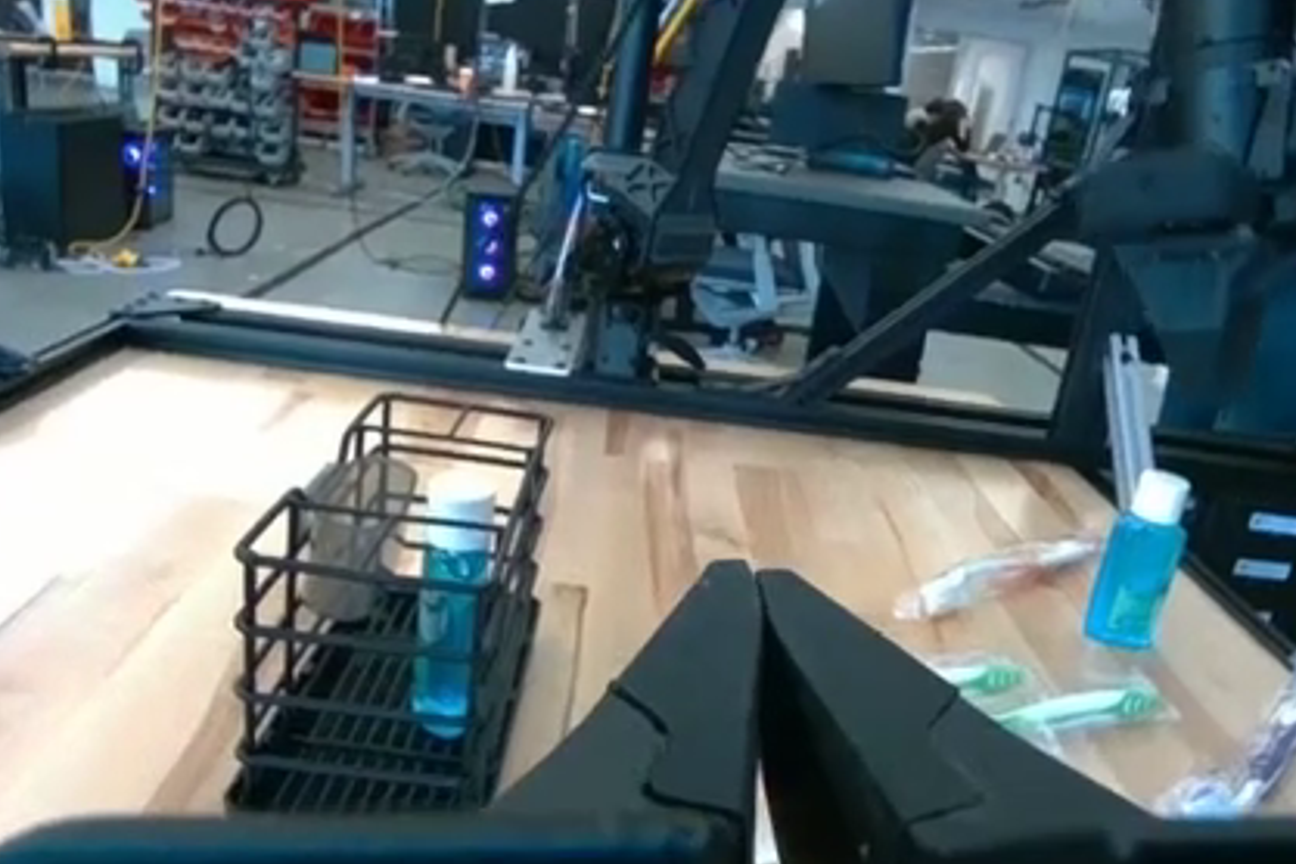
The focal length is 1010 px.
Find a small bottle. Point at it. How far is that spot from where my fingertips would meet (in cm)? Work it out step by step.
Where the fingertips would meet: pixel (755, 608), depth ~ 11.0 cm
Small bottle: pixel (1145, 542), depth ~ 51.4 cm
Ahead = object depth - fingertip depth = 51.4 - 11.0 = 40.4 cm
Right of the fingertips ~ 23.8 cm
Down from the fingertips ~ 3.7 cm
Straight-line distance = sqrt(ahead**2 + right**2 + down**2) = sqrt(40.4**2 + 23.8**2 + 3.7**2) = 47.0 cm
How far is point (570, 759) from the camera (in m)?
0.065
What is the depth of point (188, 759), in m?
0.368
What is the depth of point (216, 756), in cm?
37.1
